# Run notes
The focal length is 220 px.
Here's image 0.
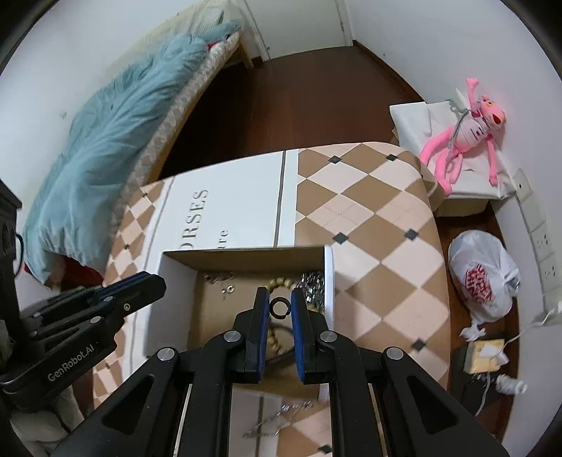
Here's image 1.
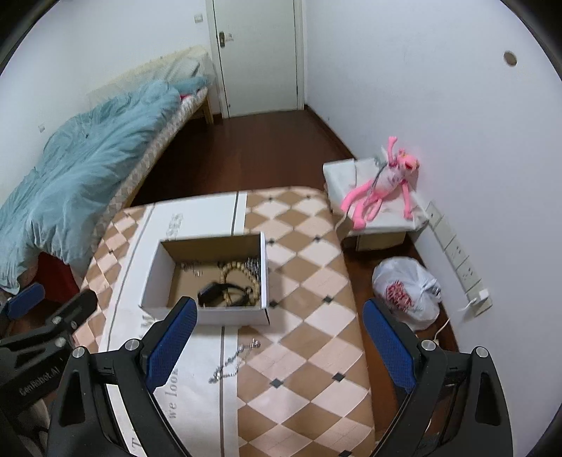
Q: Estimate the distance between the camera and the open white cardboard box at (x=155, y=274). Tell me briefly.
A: About 29.2 centimeters from the camera.
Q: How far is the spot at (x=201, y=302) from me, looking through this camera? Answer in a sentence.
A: That's 29.9 centimeters.
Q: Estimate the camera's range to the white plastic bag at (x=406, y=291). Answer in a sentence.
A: The white plastic bag at (x=406, y=291) sits about 57.1 centimeters away.
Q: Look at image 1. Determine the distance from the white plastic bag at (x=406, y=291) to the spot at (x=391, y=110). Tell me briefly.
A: Close to 75.6 centimeters.
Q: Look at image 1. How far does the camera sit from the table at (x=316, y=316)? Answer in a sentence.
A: It's 30.1 centimeters away.
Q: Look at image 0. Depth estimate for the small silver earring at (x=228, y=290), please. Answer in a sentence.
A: I'd estimate 24.6 centimeters.
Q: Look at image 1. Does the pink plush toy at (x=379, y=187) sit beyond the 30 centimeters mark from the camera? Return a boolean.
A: True
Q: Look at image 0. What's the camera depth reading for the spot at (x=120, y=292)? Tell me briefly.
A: Maybe 10.8 centimeters.
